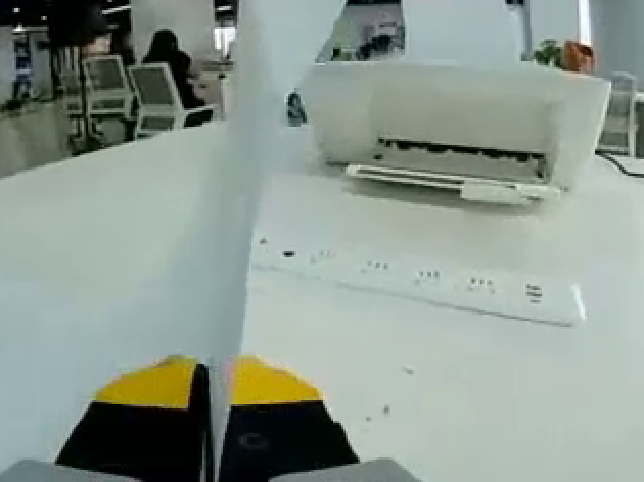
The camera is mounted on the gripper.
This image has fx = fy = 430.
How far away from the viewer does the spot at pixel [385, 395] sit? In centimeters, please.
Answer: around 21.0 cm
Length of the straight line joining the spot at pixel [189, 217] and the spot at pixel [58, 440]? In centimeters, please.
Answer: around 29.7 cm
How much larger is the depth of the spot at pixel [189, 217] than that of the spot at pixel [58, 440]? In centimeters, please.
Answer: around 27.0 cm
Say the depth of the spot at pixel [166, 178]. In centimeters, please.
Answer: around 55.2 cm
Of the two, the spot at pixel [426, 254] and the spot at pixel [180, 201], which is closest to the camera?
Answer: the spot at pixel [426, 254]
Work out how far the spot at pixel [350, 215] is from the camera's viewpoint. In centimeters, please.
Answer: around 44.0 cm
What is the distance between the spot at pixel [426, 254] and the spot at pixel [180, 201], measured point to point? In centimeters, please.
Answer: around 27.9 cm
